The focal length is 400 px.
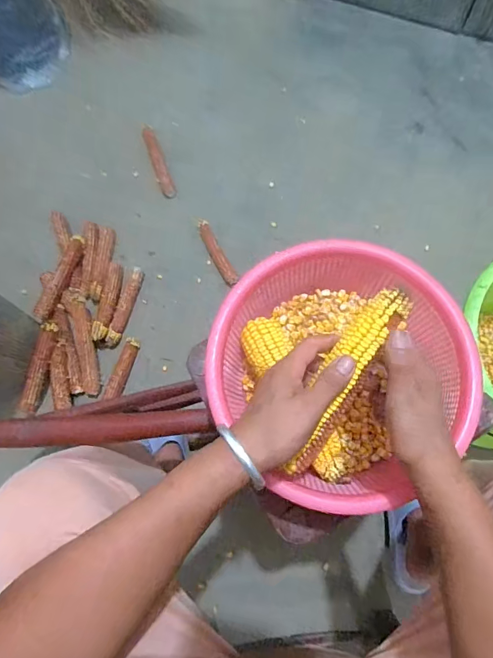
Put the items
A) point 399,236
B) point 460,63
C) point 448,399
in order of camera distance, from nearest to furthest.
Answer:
1. point 448,399
2. point 399,236
3. point 460,63

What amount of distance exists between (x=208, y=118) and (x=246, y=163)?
16.4 centimetres

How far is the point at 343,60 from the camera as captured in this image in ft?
3.530

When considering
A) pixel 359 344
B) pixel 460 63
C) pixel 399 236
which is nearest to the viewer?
pixel 359 344

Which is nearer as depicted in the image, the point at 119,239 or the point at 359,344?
the point at 359,344

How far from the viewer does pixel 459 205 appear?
37.75 inches

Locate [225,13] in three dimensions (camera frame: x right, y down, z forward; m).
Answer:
(-0.053, -0.853, 1.148)

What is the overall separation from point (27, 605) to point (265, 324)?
308mm

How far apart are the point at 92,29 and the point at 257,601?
4.771 ft

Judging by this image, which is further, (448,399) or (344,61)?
(344,61)

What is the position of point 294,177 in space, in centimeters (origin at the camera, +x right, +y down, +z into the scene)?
(12.1, -37.0, 100.3)

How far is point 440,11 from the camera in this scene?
1.066 m

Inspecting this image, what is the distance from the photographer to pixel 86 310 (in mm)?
911

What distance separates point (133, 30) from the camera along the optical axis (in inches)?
45.02

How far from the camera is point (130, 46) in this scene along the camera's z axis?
1143mm

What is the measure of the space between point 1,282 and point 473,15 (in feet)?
4.587

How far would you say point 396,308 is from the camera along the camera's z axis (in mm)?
339

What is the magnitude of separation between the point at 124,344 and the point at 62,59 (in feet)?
2.820

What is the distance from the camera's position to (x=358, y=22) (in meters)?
1.112

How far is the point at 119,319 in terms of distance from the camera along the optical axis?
0.918 metres

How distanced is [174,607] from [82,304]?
669 mm

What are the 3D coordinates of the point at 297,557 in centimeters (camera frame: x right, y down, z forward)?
(10.1, 45.5, 76.0)

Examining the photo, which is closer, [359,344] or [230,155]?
[359,344]
